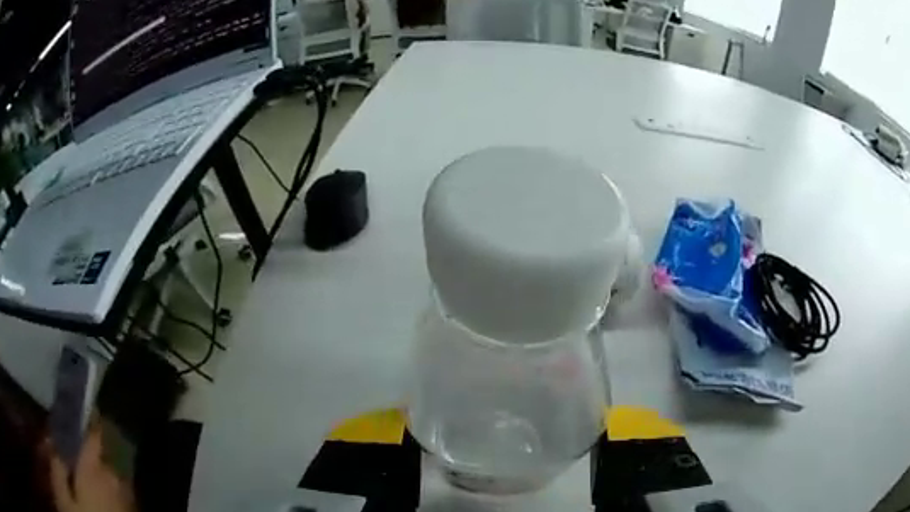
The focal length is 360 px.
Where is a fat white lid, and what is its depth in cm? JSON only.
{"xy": [526, 228], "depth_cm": 5.2}
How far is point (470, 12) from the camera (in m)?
0.93
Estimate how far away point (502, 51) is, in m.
0.82
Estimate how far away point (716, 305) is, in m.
0.21
